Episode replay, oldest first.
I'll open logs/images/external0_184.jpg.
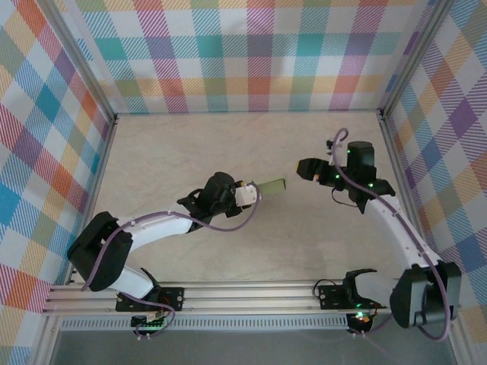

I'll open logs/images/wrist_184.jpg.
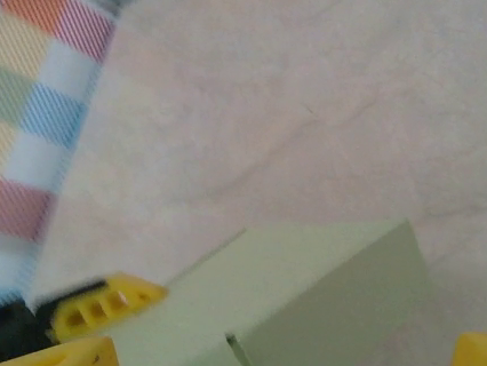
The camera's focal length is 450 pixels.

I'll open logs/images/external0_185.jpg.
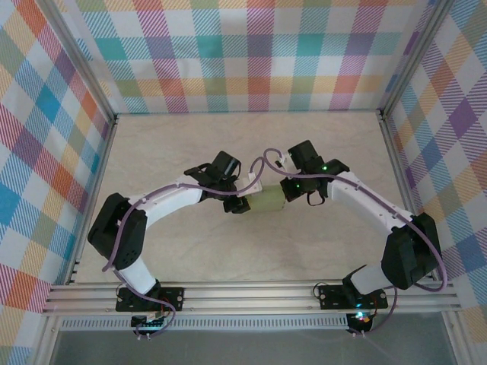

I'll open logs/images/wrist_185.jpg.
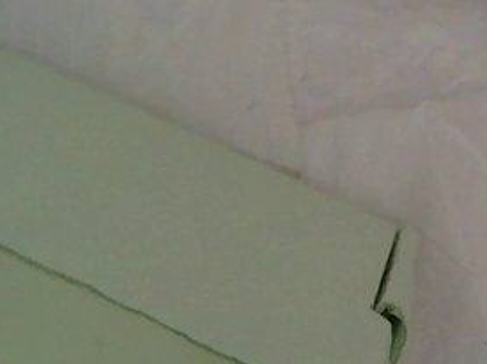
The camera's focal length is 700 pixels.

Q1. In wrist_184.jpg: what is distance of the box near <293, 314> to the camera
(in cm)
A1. The depth of the box near <293, 314> is 17.1cm.

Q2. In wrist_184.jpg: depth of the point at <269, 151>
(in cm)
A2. The point at <269, 151> appears at a camera distance of 42.9cm.

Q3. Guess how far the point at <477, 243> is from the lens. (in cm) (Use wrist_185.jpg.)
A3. From the lens, the point at <477, 243> is about 21.1cm away.

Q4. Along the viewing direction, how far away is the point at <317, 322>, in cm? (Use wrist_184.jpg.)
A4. The distance from the camera to the point at <317, 322> is 17.6cm.

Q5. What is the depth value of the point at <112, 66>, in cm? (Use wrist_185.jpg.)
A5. The point at <112, 66> appears at a camera distance of 24.0cm.

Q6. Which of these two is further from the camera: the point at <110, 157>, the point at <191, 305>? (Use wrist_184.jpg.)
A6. Between the point at <191, 305> and the point at <110, 157>, the one that lies farther from the camera is the point at <110, 157>.

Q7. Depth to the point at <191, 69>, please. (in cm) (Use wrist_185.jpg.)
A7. The range from the camera to the point at <191, 69> is 23.4cm.

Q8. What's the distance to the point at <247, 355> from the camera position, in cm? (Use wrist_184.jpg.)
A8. From the lens, the point at <247, 355> is about 15.9cm away.

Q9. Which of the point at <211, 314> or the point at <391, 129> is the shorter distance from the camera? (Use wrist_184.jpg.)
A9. Comparing the point at <211, 314> and the point at <391, 129>, the smaller distance from the camera belongs to the point at <211, 314>.

